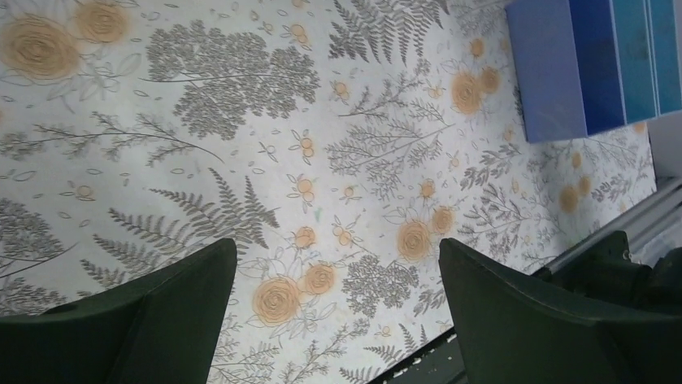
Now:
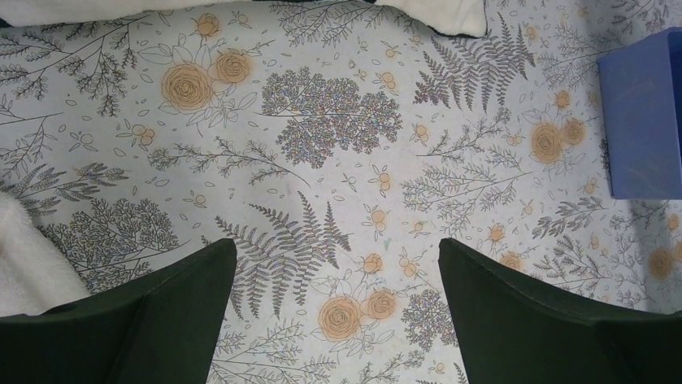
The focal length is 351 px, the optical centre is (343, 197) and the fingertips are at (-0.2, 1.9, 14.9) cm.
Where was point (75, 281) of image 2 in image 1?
out of view
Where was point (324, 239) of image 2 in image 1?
[248, 218]
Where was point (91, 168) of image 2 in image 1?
out of view
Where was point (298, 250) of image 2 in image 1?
[219, 234]
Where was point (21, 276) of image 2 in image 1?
out of view
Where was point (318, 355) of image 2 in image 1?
[258, 344]
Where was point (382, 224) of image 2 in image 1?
[310, 194]
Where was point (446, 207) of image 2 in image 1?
[375, 167]
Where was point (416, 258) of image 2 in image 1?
[350, 226]
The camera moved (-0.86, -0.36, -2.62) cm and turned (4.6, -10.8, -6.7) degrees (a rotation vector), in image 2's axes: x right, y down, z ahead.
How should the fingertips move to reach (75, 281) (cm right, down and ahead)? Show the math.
Same point in image 1: out of view, so can't triangulate
Depth by eye ≈ 25.5 cm
Right of the camera ≈ -19.8 cm
Down from the camera ≈ 6.2 cm
Offset = (right, down, depth) - fingertips = (-19.8, 6.2, 25.5) - (-0.2, 1.9, 14.9) = (-19.6, 4.3, 10.6) cm
Between the fingers? no
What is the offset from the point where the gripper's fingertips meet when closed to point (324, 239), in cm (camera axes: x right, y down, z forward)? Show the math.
Same point in image 1: (248, 218)
Lens distortion: small
Corrected for the turn = (248, 218) rotated by (-4.6, 10.8, 6.7) degrees = (312, 238)
Shift in x = 312 - 324 = -12 px
Pixels from centre = 312 - 343 = -31 px
Depth = (focal length * move right - pixels from centre * move ahead) / shift = (351 * (-0.86) - (-31) * (-2.62)) / (-12) = (-301.86 - 81.22) / (-12) = -383.08 / (-12) = 31.9 cm
Right of the camera = (x - centre x) * depth / focal length = (324 - 343) * 31.9 / 351 = -1.7 cm
Down from the camera = (y - centre y) * depth / focal length = (239 - 197) * 31.9 / 351 = 3.8 cm
Offset = (right, down, depth) - fingertips = (-1.7, 3.8, 31.9) - (-0.2, 1.9, 14.9) = (-1.5, 1.9, 17.0) cm
Between the fingers? no
